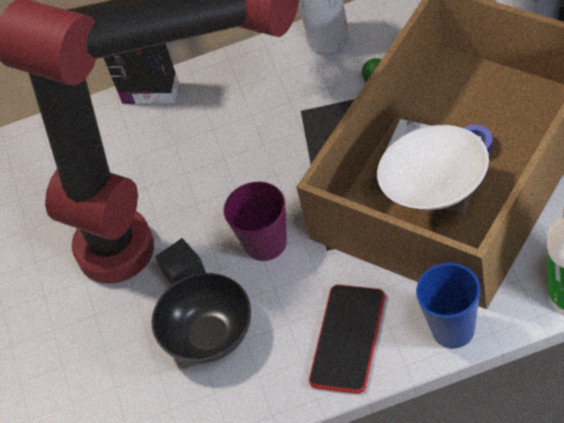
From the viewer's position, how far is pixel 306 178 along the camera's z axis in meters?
1.80

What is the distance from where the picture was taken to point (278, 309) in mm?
1841

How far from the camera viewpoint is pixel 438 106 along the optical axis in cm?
198.6

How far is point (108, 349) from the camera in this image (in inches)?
72.81

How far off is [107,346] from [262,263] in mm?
232

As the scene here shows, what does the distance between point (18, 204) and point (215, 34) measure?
1382mm

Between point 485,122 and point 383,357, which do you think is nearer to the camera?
point 383,357

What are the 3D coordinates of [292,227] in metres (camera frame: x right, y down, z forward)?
(0.014, 0.022, 1.912)

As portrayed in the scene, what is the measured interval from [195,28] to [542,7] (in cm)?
55.8

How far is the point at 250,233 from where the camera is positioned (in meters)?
1.81

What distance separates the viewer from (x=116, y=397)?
71.10 inches

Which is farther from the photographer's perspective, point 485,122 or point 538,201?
point 485,122

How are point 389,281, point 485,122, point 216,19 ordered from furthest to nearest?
point 485,122, point 389,281, point 216,19

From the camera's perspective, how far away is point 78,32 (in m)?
1.62

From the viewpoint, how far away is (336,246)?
187.1 cm

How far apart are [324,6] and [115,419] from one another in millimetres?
648

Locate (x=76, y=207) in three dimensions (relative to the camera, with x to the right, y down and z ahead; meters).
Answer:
(-0.262, -0.005, 1.804)
